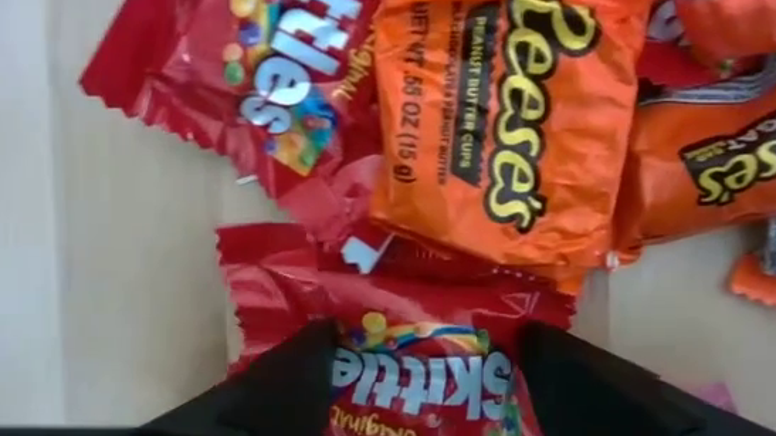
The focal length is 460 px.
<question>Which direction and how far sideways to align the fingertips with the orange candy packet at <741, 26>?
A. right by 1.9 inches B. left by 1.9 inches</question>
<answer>A.</answer>
